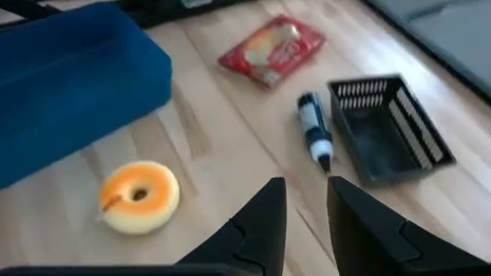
<question>Imagine wiping the image blank with a sideways stroke beginning at the right border. Does the orange donut vanish ahead of the centre point?</question>
<answer>no</answer>
<question>Which word wrongly describes where the red snack packet seen at (265, 58) is relative to the orange donut, right or left?</question>
<answer>left</answer>
